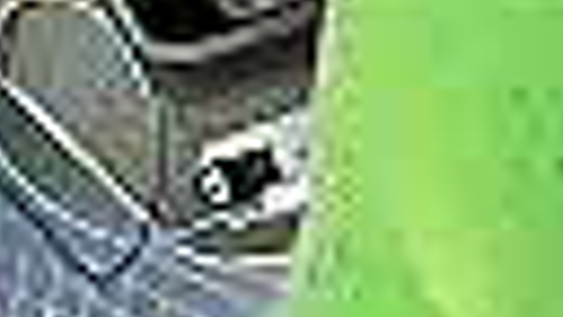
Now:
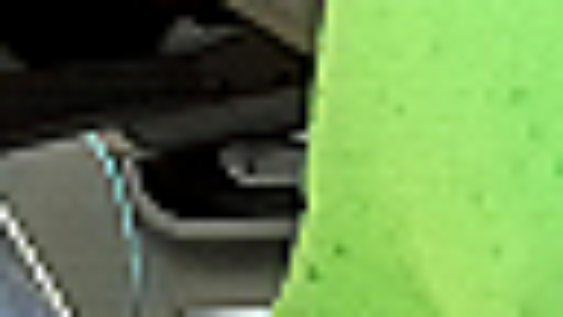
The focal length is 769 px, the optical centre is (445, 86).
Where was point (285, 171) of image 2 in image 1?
out of view
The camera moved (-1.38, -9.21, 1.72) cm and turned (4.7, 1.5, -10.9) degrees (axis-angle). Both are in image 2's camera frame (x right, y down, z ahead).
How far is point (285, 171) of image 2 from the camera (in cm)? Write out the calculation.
Match in image 1: out of view, so can't triangulate
Depth by eye: about 47.5 cm
